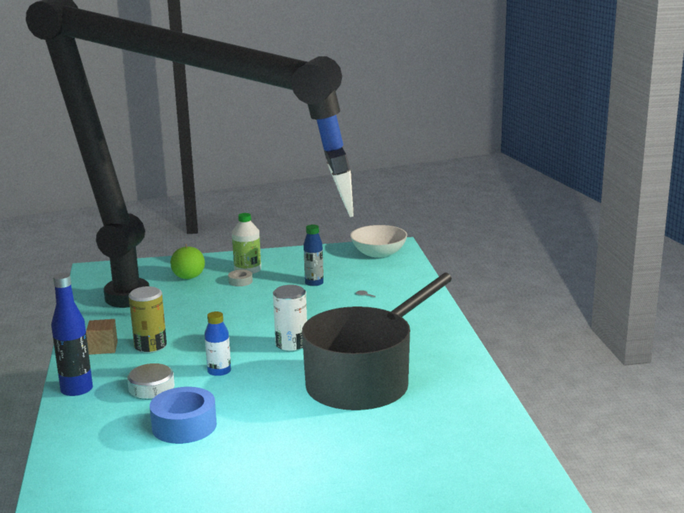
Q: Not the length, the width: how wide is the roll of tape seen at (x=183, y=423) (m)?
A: 0.11m
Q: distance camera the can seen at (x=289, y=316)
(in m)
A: 2.00m
